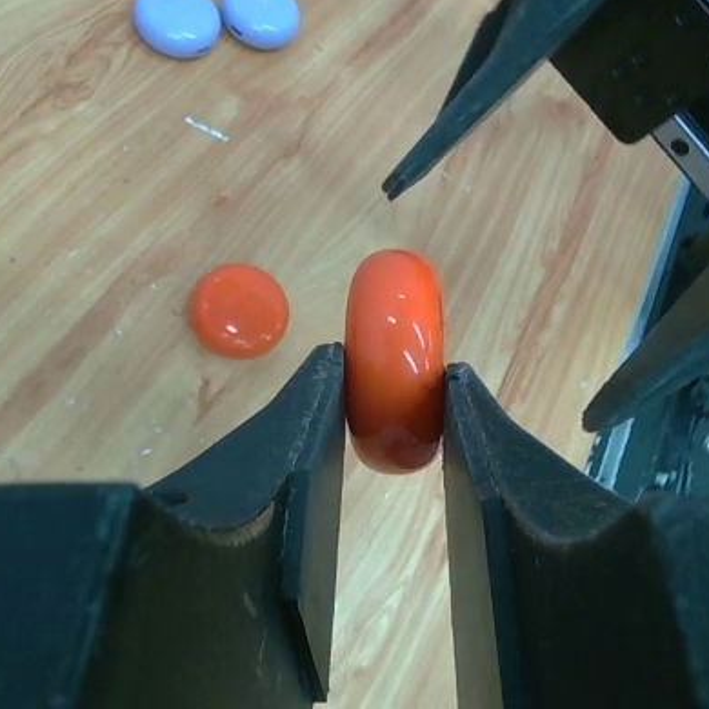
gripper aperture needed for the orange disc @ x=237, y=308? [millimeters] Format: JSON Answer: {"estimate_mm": 49}
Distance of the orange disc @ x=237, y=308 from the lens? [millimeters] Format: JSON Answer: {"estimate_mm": 349}
